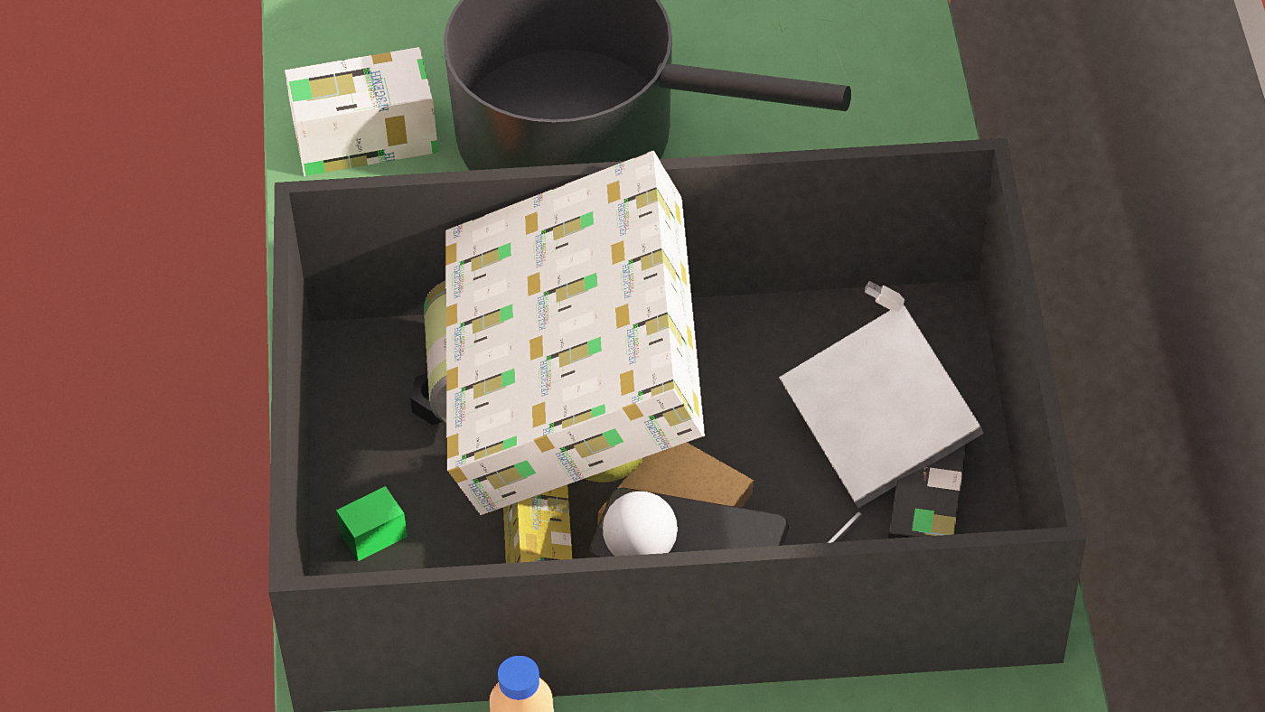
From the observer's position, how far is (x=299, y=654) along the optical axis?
85.68 inches

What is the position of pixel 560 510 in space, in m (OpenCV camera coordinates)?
(-0.057, 0.123, 2.304)

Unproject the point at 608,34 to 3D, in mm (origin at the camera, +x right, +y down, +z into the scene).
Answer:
(-22, -294, 2644)

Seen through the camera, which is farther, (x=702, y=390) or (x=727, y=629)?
(x=702, y=390)

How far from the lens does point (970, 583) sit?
2.160 m

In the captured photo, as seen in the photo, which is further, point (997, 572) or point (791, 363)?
point (791, 363)

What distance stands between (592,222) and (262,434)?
3.806 ft

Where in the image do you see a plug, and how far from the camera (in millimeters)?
[885,296], 2359 millimeters

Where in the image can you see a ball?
(639, 525)

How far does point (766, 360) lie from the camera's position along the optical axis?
2.444 m

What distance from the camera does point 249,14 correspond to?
3.799 meters

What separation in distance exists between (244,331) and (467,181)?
46.04 inches

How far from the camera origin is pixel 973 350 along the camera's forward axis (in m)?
2.447

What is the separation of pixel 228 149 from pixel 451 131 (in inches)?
42.97

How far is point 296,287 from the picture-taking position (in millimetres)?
2365

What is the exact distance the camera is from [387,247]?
2.409 metres

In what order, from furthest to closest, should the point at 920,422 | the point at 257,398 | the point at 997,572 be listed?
the point at 257,398 > the point at 920,422 > the point at 997,572

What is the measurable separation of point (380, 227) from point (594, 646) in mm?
420

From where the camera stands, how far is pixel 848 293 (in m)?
2.488
